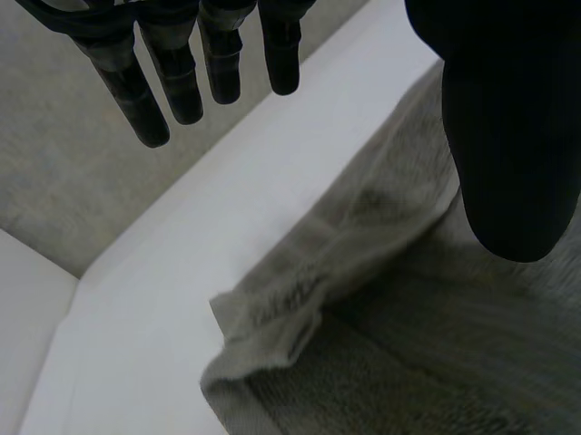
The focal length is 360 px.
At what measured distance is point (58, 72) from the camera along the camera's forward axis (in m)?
0.55

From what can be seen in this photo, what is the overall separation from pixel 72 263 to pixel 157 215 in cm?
21.2

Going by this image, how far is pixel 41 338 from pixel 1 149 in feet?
1.02

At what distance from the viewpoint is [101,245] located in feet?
2.13

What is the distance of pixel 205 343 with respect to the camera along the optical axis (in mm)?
239

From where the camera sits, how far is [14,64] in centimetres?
52.4

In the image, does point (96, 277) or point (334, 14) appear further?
point (334, 14)

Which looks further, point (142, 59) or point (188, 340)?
point (142, 59)

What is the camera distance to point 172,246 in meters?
0.42

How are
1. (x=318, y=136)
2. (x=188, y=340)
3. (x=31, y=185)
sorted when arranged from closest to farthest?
1. (x=188, y=340)
2. (x=318, y=136)
3. (x=31, y=185)

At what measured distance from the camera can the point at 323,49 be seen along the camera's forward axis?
644 mm

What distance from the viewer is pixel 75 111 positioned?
22.45 inches

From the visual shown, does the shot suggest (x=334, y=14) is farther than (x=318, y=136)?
Yes

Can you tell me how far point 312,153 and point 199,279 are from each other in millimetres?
155

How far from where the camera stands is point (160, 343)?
27.6cm

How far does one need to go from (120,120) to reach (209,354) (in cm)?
50.8

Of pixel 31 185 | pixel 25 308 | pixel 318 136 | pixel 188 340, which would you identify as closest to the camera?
pixel 188 340

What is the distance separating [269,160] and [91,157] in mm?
372

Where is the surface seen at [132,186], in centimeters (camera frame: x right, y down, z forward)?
(-28.4, -6.2, 63.7)

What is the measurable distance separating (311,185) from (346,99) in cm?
13.9

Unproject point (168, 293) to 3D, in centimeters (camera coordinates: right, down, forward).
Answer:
(-11.5, 6.8, 33.2)

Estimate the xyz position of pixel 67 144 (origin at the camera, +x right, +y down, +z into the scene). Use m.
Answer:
(-0.367, -0.125, 0.580)

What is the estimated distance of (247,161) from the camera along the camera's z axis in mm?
453
